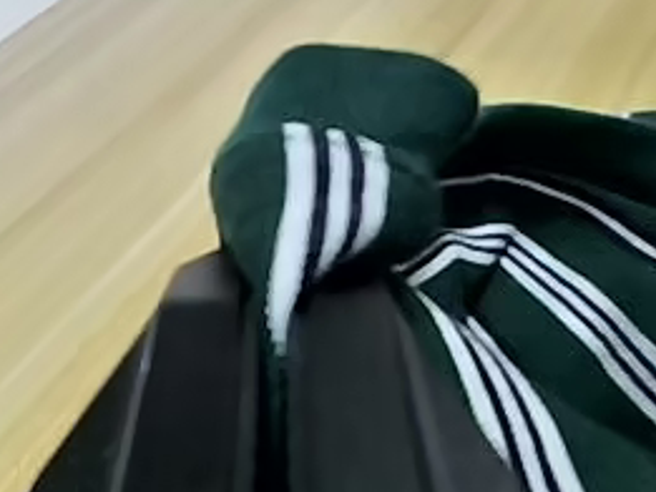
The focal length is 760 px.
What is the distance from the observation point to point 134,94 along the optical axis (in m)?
0.431

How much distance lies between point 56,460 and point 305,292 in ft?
0.089

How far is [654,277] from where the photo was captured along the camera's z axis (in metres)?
0.146

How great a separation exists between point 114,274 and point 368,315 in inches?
8.87

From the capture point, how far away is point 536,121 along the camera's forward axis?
17.3 centimetres

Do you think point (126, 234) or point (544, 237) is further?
point (126, 234)

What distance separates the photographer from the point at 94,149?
0.390 metres

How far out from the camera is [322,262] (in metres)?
0.077

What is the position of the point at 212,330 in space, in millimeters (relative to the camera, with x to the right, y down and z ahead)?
(-11, 8, 70)

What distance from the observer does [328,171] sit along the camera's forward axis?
0.083 metres

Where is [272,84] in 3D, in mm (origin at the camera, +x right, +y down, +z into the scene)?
(-9, -26, 121)

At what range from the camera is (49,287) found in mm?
292

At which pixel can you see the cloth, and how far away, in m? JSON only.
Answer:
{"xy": [315, 174], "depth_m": 0.082}

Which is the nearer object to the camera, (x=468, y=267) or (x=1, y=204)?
(x=468, y=267)

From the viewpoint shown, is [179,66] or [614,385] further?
[179,66]

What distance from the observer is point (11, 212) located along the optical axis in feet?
1.220
